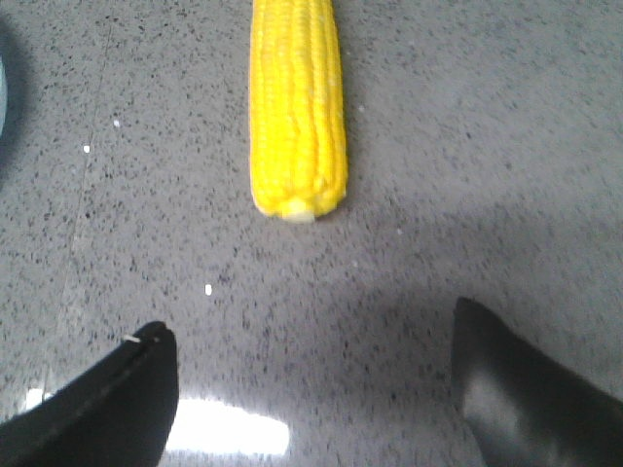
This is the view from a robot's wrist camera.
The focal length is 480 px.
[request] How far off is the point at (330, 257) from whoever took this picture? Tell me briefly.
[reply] The point at (330, 257) sits about 0.262 m away.
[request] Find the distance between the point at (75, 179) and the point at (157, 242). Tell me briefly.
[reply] Around 0.060 m, point to point.
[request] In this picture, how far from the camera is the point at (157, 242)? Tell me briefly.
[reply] It's 0.263 m away.
